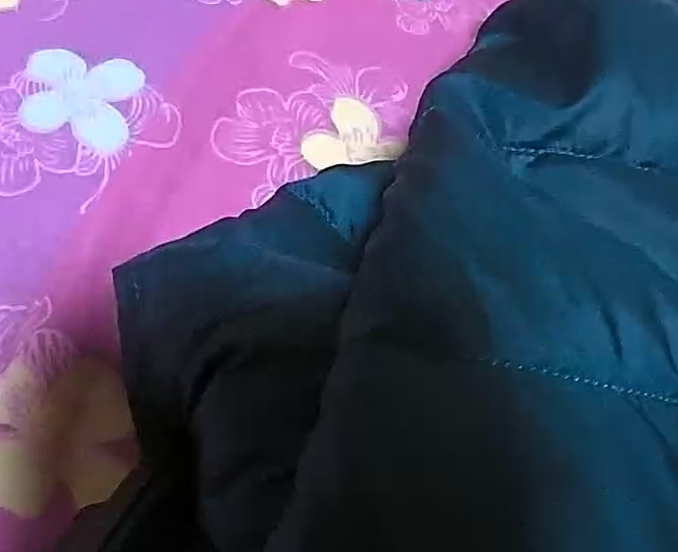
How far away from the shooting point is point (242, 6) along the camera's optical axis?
0.191 metres

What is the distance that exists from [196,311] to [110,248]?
4.0 cm

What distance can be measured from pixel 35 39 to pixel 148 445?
126mm

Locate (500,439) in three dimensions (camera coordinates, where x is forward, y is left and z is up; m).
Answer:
(0.089, -0.023, -0.024)

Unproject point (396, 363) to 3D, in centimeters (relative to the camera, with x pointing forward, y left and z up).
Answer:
(9.8, -0.9, -1.4)

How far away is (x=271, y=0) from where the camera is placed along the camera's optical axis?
0.195 metres

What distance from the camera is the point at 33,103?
0.155 meters

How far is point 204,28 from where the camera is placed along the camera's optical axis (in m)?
0.182

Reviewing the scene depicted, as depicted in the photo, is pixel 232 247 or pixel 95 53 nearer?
pixel 232 247

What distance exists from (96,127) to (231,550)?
0.113 metres

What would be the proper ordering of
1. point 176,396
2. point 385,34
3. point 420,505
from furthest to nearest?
1. point 385,34
2. point 176,396
3. point 420,505

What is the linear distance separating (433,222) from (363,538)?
0.058 meters

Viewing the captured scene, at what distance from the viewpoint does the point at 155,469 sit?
0.102 m

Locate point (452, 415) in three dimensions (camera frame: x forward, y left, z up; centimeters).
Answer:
(9.1, -1.7, -2.1)

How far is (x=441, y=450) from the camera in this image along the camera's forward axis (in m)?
0.088

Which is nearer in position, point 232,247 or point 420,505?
point 420,505

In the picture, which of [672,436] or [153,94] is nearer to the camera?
[672,436]

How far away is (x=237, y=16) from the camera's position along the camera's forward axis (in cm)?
18.8

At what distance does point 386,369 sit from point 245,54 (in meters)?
0.122

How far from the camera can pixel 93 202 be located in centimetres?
14.5

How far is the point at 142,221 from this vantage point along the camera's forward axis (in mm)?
146

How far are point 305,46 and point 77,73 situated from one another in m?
0.071

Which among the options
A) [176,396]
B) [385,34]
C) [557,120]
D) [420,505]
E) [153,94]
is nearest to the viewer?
[420,505]
